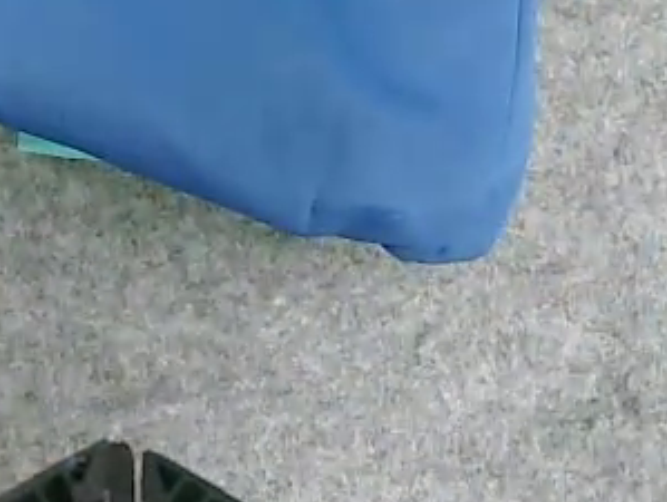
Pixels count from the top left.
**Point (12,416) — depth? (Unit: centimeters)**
About 25.4 centimeters.

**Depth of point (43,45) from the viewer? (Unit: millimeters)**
About 220 millimeters.

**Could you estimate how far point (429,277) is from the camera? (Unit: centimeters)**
About 30.9 centimeters.

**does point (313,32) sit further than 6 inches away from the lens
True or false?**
True.

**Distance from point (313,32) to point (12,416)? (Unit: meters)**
About 0.124 meters.

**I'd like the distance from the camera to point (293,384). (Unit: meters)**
About 0.289 meters.

